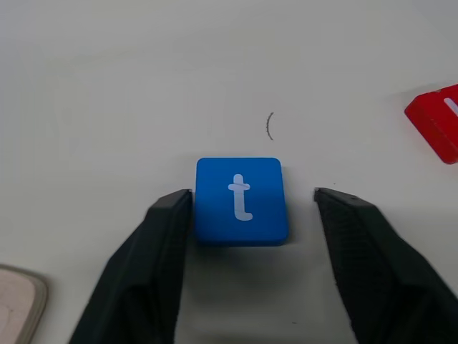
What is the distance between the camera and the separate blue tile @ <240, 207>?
0.101 metres
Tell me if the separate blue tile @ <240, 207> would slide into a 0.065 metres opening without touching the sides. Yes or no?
Yes
